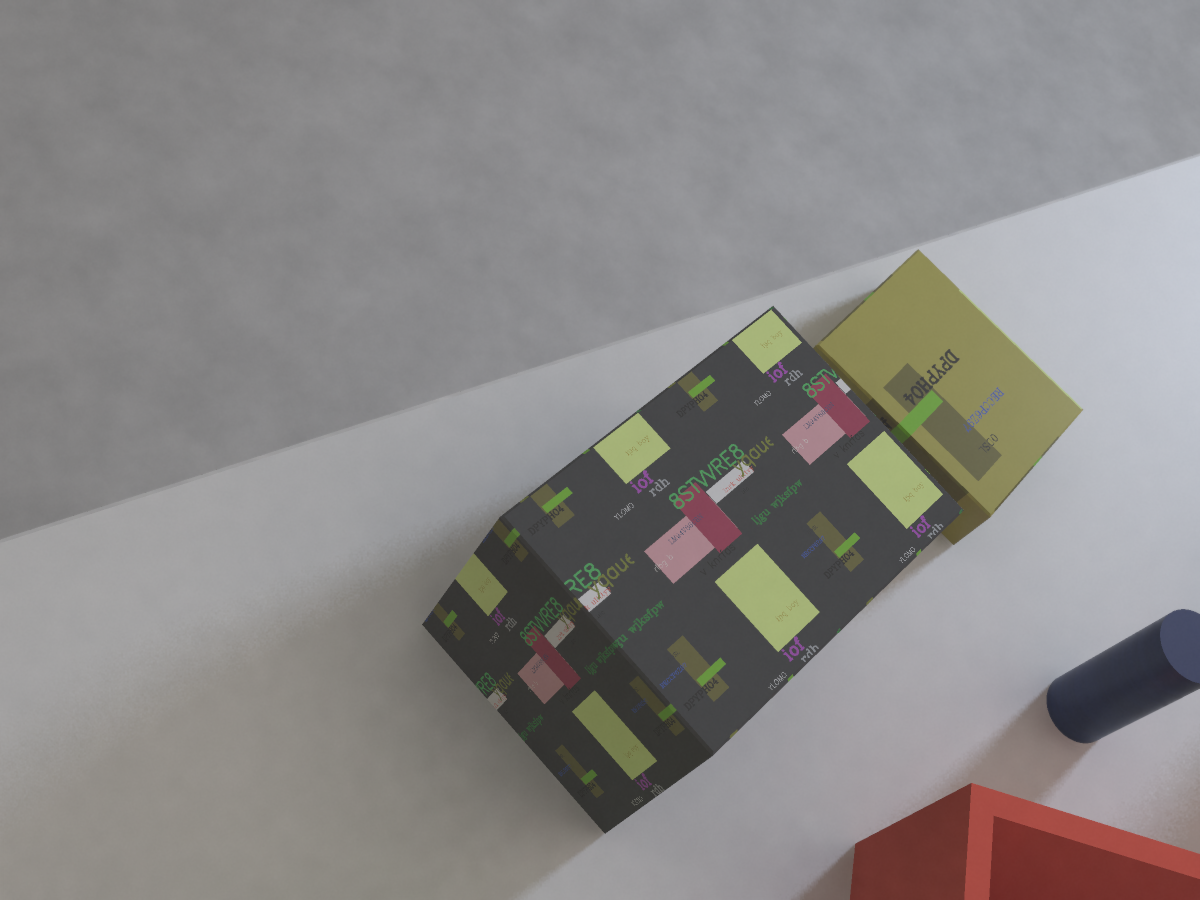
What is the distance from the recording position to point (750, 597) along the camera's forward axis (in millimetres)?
497

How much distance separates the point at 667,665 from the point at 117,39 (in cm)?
122.3

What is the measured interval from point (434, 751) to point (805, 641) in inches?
4.93

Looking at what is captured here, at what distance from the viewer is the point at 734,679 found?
0.483m

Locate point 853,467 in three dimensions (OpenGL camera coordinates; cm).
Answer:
(7.9, -0.5, -53.1)

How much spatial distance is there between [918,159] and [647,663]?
142.6 cm

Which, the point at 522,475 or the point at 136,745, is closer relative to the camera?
the point at 136,745

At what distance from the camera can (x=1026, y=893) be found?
1.843 feet

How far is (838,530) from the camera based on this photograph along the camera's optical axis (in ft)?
1.699

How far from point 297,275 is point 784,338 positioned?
1002 mm

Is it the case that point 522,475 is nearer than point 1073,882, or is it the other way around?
point 1073,882

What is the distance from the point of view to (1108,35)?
6.613 ft

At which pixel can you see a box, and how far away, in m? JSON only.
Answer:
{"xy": [687, 568], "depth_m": 0.494}

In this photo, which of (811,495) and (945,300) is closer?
(811,495)

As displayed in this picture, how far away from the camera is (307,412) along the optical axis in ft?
4.689

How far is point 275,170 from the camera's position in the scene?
1.525 m

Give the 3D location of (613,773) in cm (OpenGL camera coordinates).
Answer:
(0.4, -9.8, -51.7)

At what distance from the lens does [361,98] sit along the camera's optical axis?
5.230 feet
